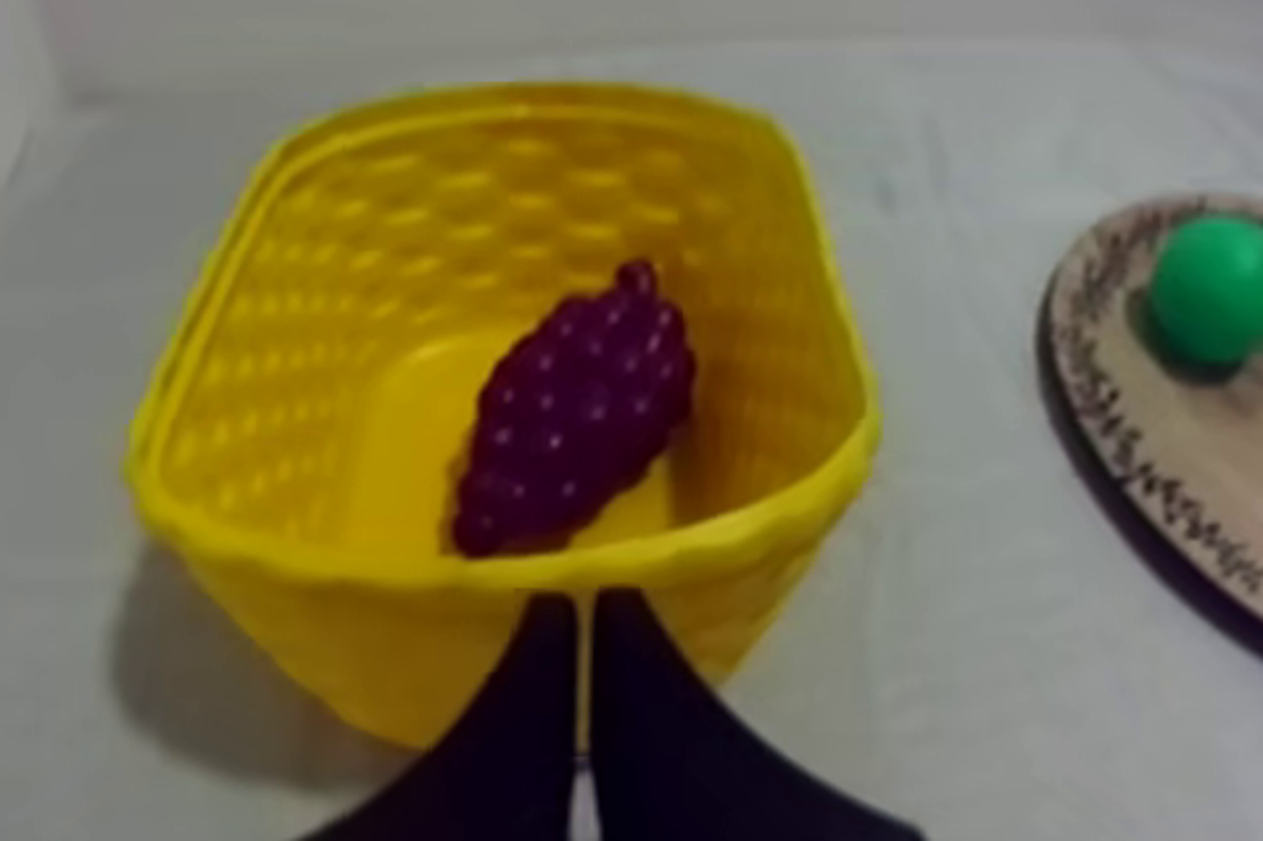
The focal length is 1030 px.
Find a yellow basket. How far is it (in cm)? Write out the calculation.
Pixel: (209, 373)
Edges: (130, 485), (852, 320)
Apparent span = √((852 − 130)² + (485 − 320)²) = 741 px
True span ≈ 19.4 cm
Distance = focal length × true span ÷ apparent span = 1030 × 19.4 ÷ 741 = 27.0 cm
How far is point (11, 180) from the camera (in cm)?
60.2
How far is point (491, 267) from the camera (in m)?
0.430
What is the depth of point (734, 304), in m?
0.386
